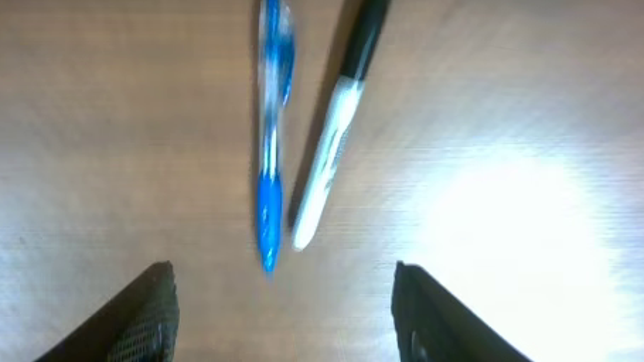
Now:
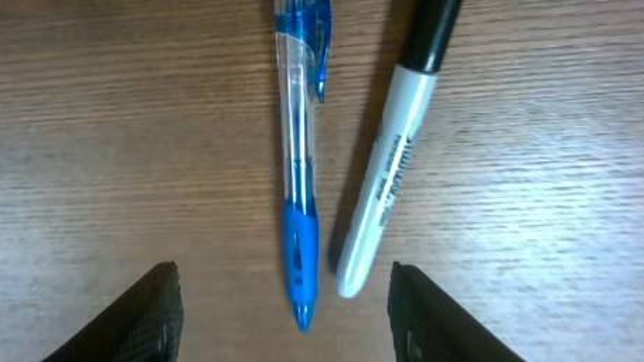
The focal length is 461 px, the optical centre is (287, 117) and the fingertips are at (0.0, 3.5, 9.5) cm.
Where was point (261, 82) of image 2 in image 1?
[245, 90]
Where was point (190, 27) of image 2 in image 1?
[198, 45]
